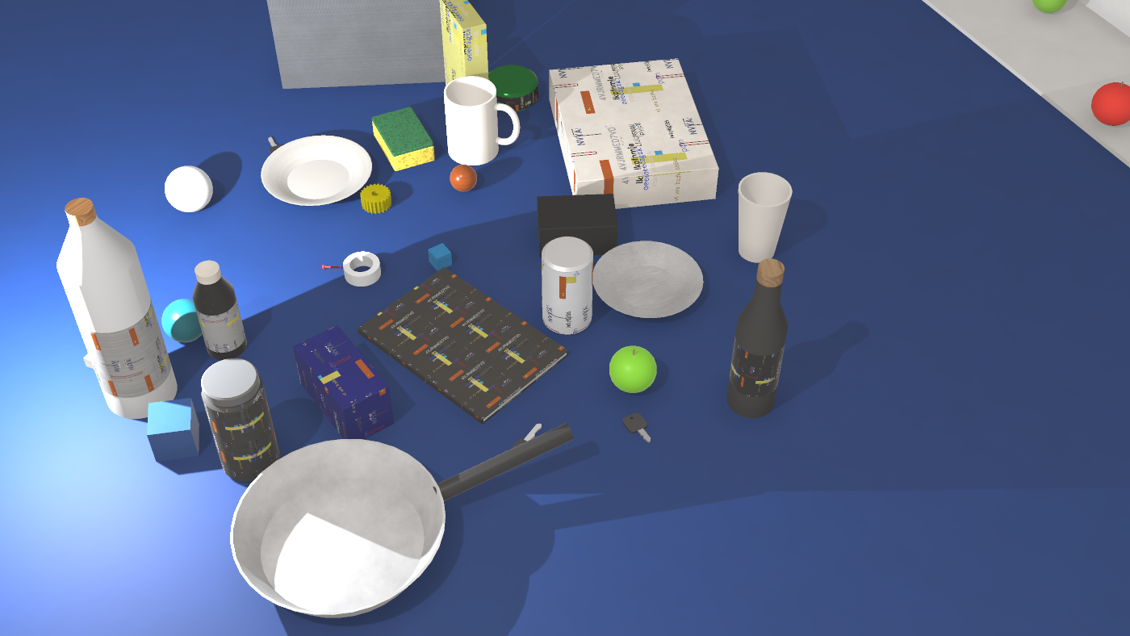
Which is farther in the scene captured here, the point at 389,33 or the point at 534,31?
the point at 534,31

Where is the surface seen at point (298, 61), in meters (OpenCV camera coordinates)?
(-0.421, -0.404, 2.111)

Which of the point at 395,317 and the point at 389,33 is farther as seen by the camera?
the point at 389,33

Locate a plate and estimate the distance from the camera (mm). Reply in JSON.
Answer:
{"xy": [316, 170], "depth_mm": 1997}

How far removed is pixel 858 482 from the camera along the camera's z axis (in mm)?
1601

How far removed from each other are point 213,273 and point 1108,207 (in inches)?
49.87

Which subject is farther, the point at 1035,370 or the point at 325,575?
the point at 1035,370

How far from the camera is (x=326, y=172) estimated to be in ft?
6.54

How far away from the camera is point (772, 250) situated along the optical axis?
1856 millimetres

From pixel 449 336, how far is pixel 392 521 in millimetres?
296

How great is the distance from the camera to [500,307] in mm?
1791

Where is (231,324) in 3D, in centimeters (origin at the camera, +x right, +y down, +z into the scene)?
(-42.4, 0.8, 169.8)

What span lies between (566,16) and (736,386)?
0.91m

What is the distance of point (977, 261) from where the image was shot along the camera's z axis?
187.1 cm

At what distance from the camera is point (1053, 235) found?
1.91 meters

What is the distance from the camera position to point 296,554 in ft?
4.99

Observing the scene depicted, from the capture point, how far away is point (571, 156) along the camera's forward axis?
1.93 m

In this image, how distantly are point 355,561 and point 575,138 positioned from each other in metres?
0.74
